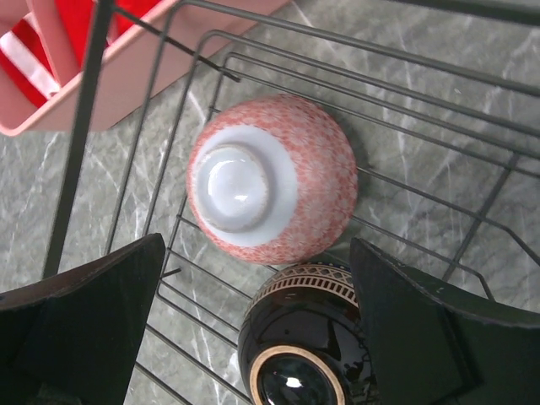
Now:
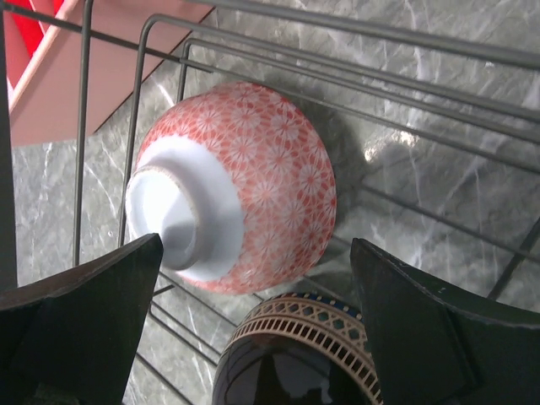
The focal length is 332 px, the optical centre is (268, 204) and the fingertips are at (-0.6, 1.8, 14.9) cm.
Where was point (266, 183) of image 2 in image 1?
[316, 162]
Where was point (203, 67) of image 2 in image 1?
[237, 76]
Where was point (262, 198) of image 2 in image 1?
[313, 173]
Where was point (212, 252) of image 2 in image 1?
[270, 216]
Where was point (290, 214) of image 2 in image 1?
[331, 188]
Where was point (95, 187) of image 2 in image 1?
[103, 179]
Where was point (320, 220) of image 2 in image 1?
[346, 199]
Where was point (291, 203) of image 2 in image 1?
[331, 180]
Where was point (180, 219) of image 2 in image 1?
[249, 186]
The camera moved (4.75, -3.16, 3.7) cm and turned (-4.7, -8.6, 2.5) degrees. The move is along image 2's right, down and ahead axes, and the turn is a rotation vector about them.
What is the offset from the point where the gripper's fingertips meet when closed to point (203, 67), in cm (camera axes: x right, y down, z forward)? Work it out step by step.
Same point in image 1: (237, 76)
Lens distortion: small
Without the rotation = (237, 76) rotated by (4.7, 8.6, -2.5) degrees = (280, 45)
Disparity in x = 280 - 203 = 77 px
Pixels from centre = 280 - 268 = 12 px
Depth = (focal length * move right - pixels from centre * move ahead) / disparity = (332 * 4.75 - 12 * 3.7) / 77 = (1577 - 44.4) / 77 = 1532.6 / 77 = 19.9 cm
Right of the camera = (x - centre x) * depth / focal length = (203 - 268) * 19.9 / 332 = -3.9 cm
Down from the camera = (y - centre y) * depth / focal length = (67 - 204) * 19.9 / 332 = -8.2 cm
From the fingertips = (right, down, depth) - fingertips = (-3.9, -8.2, 19.9) - (-0.6, 1.8, 14.9) = (-3.3, -10.0, 5.0) cm
If I closed now, would that point be between the fingertips? no
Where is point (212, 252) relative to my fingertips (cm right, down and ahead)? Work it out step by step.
Same point in image 1: (270, 216)
Lens distortion: small
Without the rotation = (270, 216) rotated by (4.7, 8.6, -2.5) degrees = (320, 187)
Disparity in x = 320 - 212 = 108 px
Pixels from centre = 320 - 268 = 52 px
Depth = (focal length * move right - pixels from centre * move ahead) / disparity = (332 * 4.75 - 52 * 3.7) / 108 = (1577 - 192.4) / 108 = 1384.6 / 108 = 12.8 cm
Right of the camera = (x - centre x) * depth / focal length = (212 - 268) * 12.8 / 332 = -2.2 cm
Down from the camera = (y - centre y) * depth / focal length = (252 - 204) * 12.8 / 332 = 1.9 cm
From the fingertips = (right, down, depth) - fingertips = (-2.2, 1.9, 12.8) - (-0.6, 1.8, 14.9) = (-1.6, 0.1, -2.1) cm
If I closed now, would that point be between the fingertips? maybe
